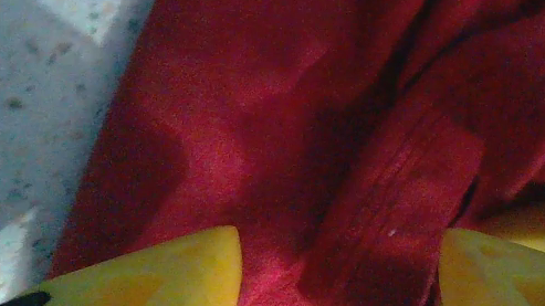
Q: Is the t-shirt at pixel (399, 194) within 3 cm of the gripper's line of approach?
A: yes
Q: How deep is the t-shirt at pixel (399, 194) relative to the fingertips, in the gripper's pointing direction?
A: 2.2 cm
